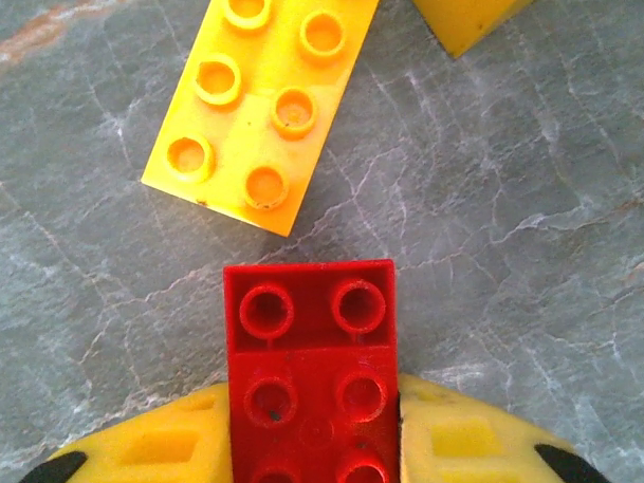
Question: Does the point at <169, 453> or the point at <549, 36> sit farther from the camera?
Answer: point at <549, 36>

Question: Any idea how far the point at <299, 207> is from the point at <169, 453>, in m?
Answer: 0.05

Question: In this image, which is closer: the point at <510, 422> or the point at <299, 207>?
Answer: point at <510, 422>

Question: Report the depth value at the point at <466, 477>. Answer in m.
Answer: 0.06

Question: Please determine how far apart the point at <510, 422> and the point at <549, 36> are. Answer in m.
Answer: 0.09

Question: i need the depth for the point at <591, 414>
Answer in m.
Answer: 0.10

